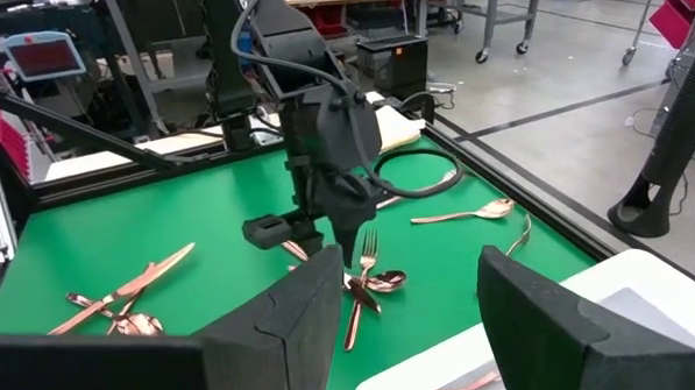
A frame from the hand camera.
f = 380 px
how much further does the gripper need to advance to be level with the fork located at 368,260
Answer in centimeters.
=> 35.6
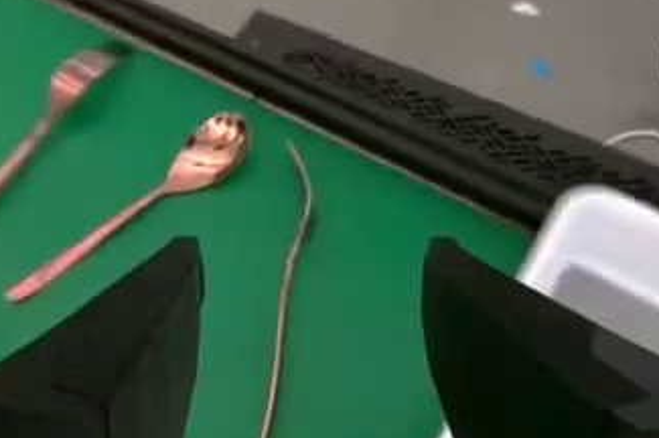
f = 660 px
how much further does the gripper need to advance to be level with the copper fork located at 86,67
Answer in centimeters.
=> 30.4
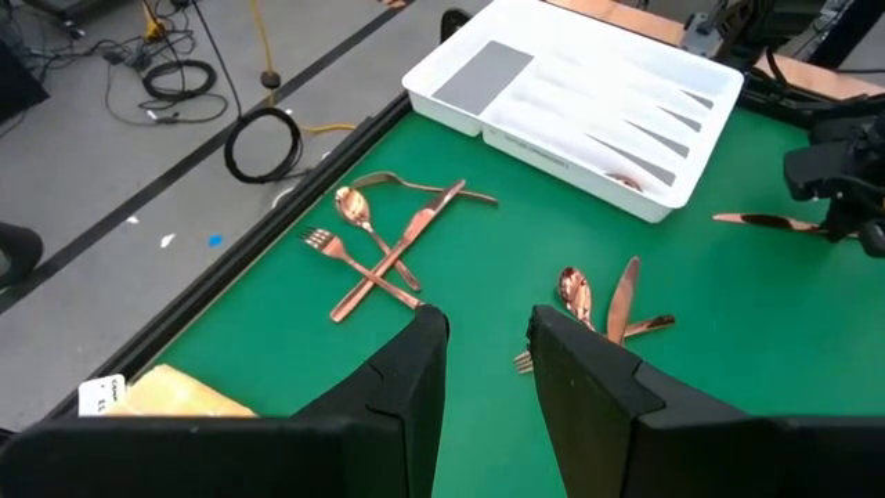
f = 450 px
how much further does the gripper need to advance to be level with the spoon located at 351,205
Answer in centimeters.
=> 41.5
